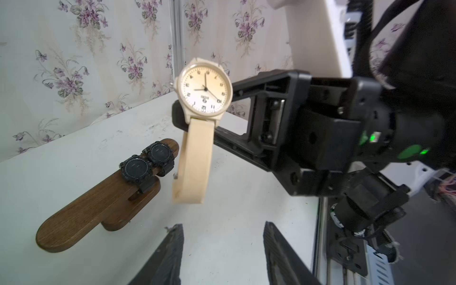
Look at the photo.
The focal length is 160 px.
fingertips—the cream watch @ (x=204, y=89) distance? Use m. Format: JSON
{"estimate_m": 0.08}

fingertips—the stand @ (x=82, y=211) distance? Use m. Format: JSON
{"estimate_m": 0.27}

